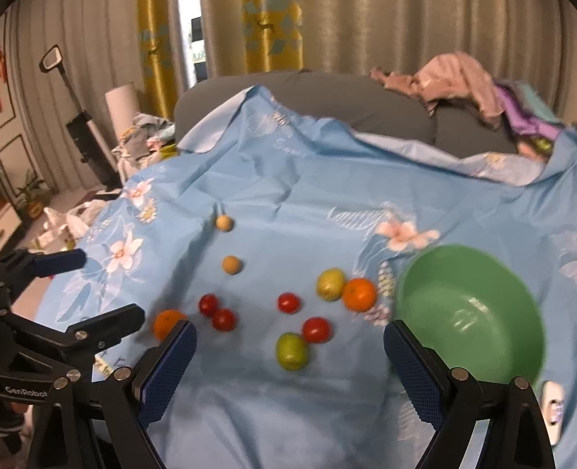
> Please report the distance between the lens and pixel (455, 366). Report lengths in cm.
21.5
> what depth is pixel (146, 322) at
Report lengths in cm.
25.3
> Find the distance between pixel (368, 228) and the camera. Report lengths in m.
0.377
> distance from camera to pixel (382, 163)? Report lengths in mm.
581
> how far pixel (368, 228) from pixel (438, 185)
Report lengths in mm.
273
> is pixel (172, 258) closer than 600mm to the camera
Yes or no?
Yes.
